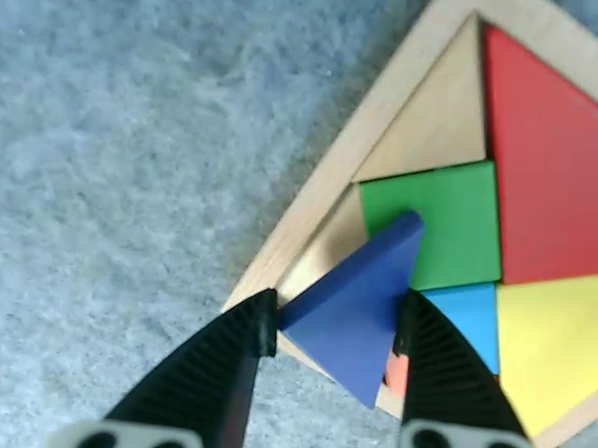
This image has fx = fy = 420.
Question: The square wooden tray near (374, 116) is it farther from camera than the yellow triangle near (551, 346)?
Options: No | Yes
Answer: No

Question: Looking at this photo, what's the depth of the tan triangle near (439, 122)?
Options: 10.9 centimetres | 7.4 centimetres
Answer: 10.9 centimetres

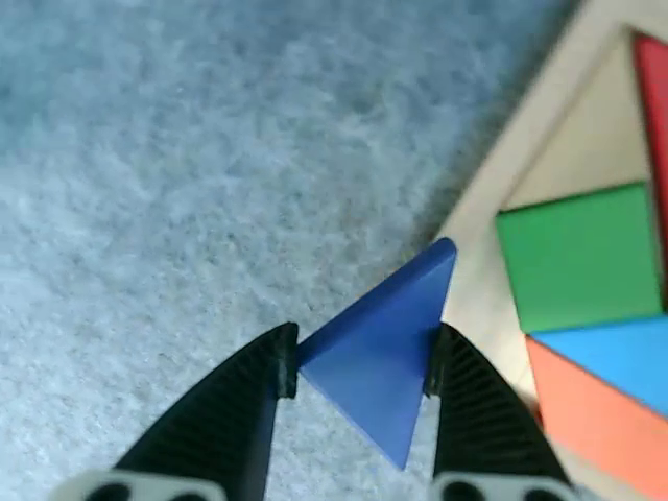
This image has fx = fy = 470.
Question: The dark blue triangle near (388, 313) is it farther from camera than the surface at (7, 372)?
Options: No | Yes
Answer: No

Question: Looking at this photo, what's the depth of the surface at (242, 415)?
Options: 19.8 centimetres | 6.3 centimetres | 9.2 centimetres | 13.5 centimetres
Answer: 9.2 centimetres

